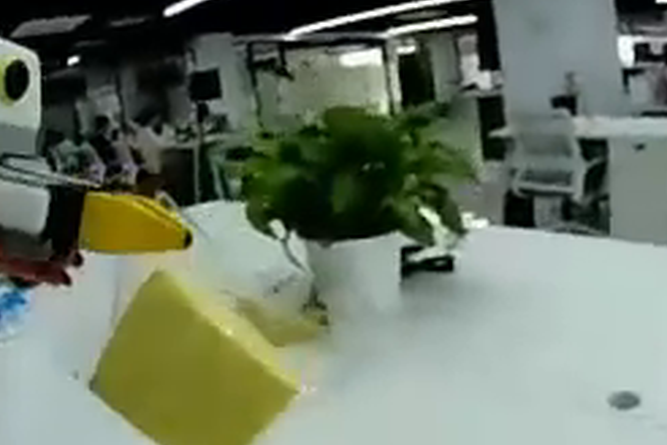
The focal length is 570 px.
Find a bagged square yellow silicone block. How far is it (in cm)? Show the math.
Location: (188, 370)
Endpoints: (122, 318), (262, 430)
Apparent size = sqrt((262 - 122)^2 + (430 - 318)^2) = 179 px
Physical size ≈ 8.3 cm
Depth = focal length * physical size / apparent size = 570 * 8.3 / 179 = 26.4 cm
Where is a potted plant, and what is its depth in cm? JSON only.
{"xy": [345, 180], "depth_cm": 76.7}
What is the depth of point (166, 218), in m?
0.259
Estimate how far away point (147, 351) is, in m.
0.254
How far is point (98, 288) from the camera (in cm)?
121.0
